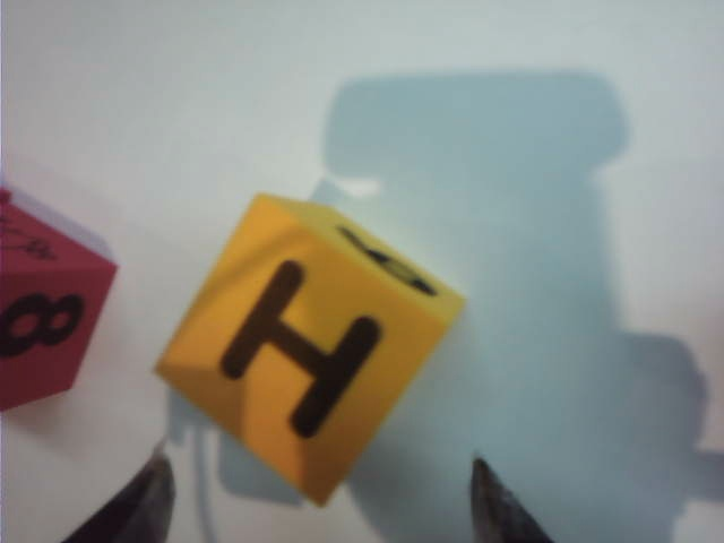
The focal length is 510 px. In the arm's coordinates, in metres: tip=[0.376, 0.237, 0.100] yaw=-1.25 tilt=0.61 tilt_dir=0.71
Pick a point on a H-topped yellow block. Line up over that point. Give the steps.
H-topped yellow block: at (311, 367)
Spot straight below the gripper: (330, 459)
Gap right in the picture ≈ -0.003 m
Gap up in the picture ≈ 0.018 m
Picture right, in the arm's axes = (cos(yaw), sin(yaw)) = (cos(-1.25), sin(-1.25)) = (0.315, -0.949)
Picture up, in the arm's axes = (-sin(yaw), cos(yaw)) = (0.949, 0.315)
Move = gap right · picture right + gap up · picture up = -0.003 · (0.315, -0.949) + 0.018 · (0.949, 0.315) = (0.016, 0.009) m
Target = tip + move = (0.376, 0.237) + (0.016, 0.009) = (0.392, 0.246) m
Length of the move = √(0.016² + 0.009²) = 0.018 m
Lined up before the move (within 0.02 m)? 0.018 < 0.02, so yes
